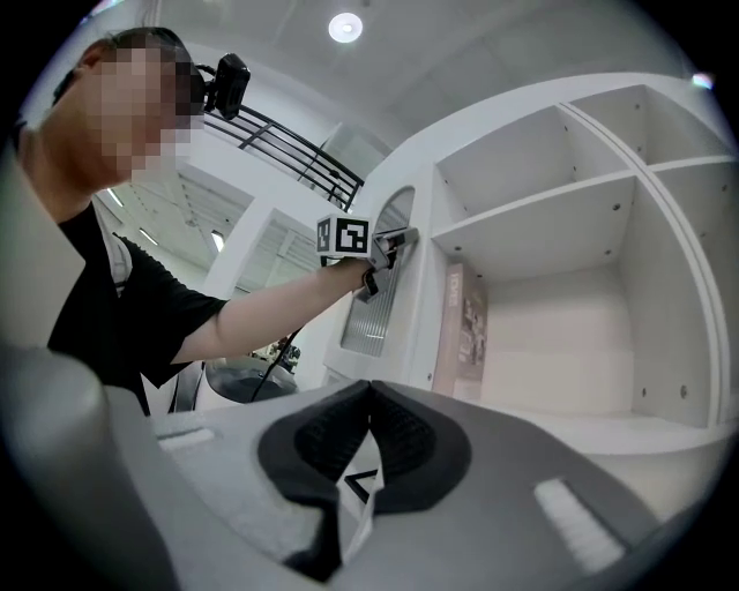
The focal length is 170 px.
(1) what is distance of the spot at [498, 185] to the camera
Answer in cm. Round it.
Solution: 44 centimetres
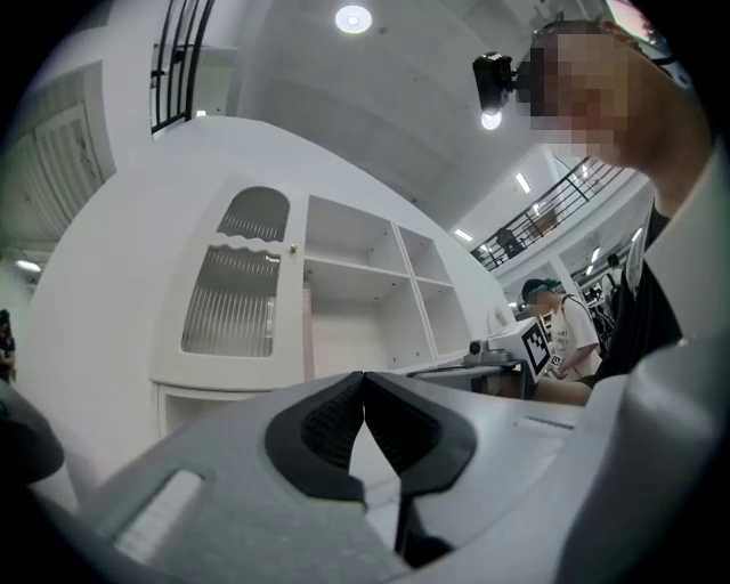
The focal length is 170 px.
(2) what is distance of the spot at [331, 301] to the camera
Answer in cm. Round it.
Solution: 72 centimetres
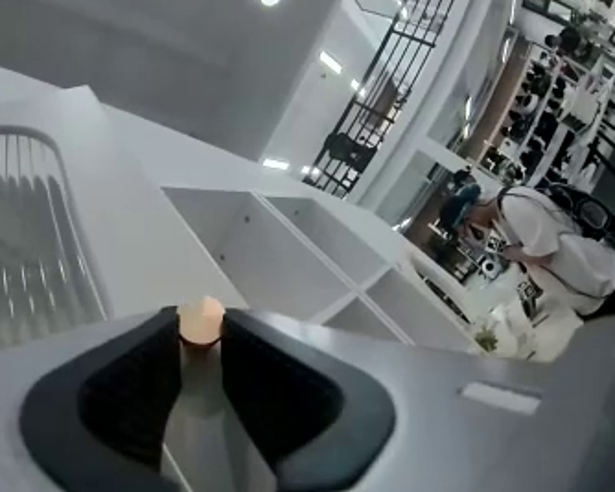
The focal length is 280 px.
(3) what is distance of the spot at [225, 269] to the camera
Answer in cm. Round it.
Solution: 72 centimetres
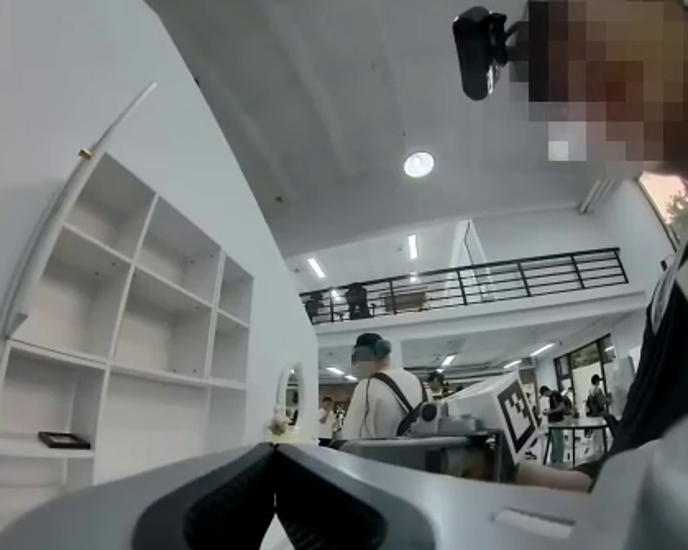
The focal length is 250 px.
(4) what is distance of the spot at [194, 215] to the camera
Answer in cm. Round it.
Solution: 130 centimetres
